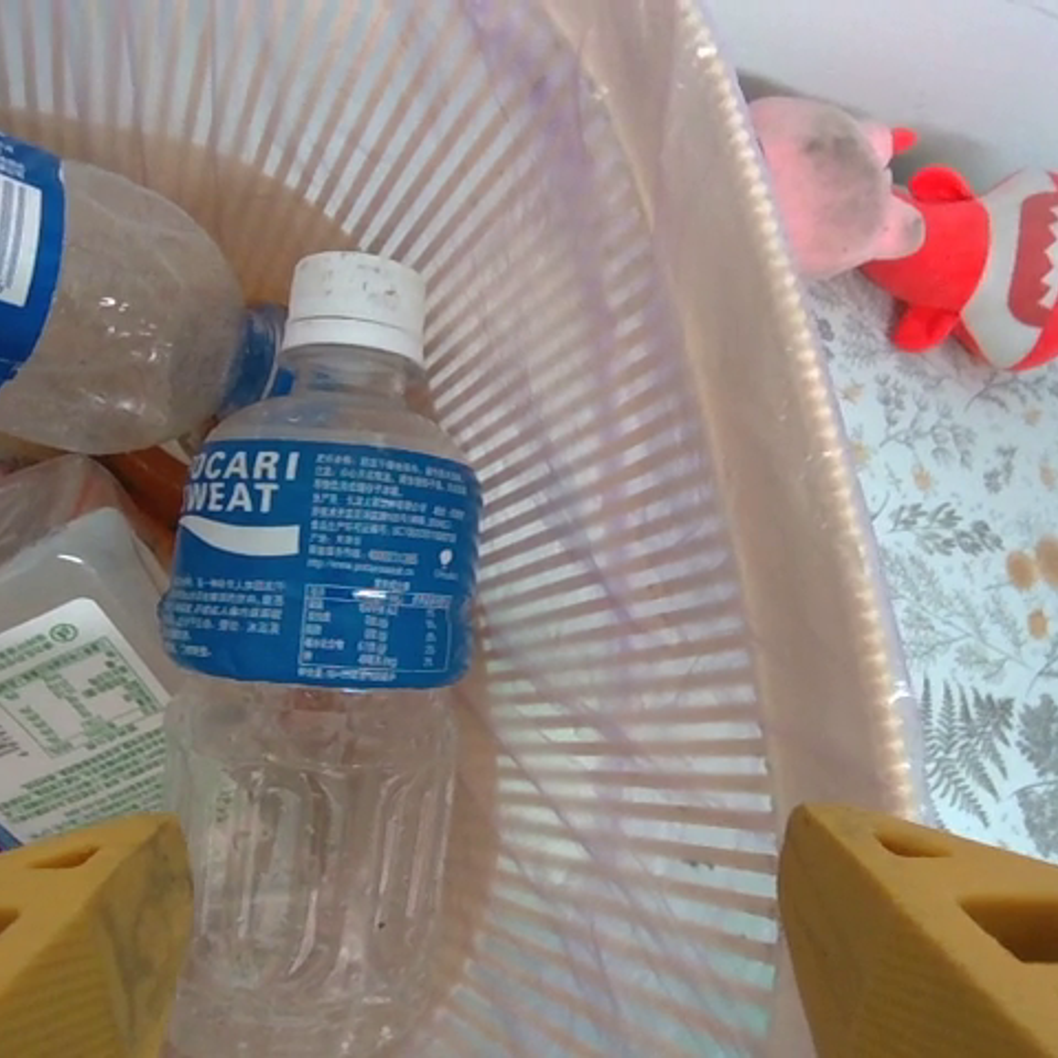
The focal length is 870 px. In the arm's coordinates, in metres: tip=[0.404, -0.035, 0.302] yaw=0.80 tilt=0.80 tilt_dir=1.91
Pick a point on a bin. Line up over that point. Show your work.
Bin: at (653, 552)
Where the gripper would land: (308, 813)
Error right in the image ≈ 0.046 m
Error up in the image ≈ 0.043 m
Image right, in the arm's axes = (cos(yaw), sin(yaw)) = (cos(0.80), sin(0.80)) = (0.697, 0.717)
Image up, in the arm's axes = (-sin(yaw), cos(yaw)) = (-0.717, 0.697)
Move = error right × image right + error up × image up = 0.046 × (0.697, 0.717) + 0.043 × (-0.717, 0.697) = (0.001, 0.063) m
New position = tip + move = (0.404, -0.035) + (0.001, 0.063) = (0.405, 0.028) m
Distance to move = √(0.001² + 0.063²) = 0.063 m
Lined up already (within 0.02 m)? 0.063 ≥ 0.02, so no
